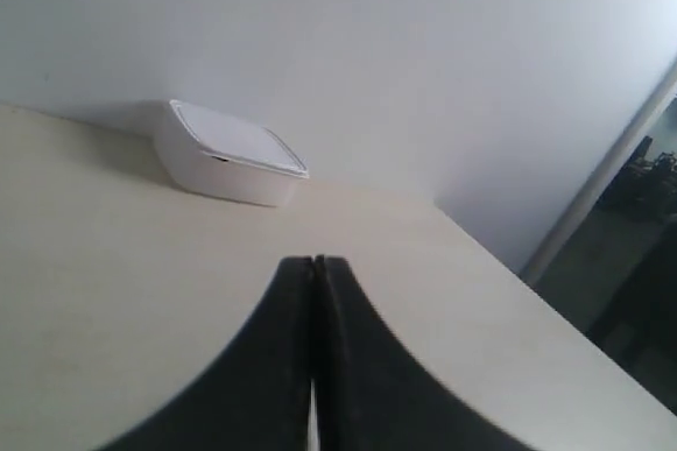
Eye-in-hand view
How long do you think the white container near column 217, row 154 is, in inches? roughly 7.6 in
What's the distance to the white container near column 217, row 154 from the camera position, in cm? roughly 66.8 cm
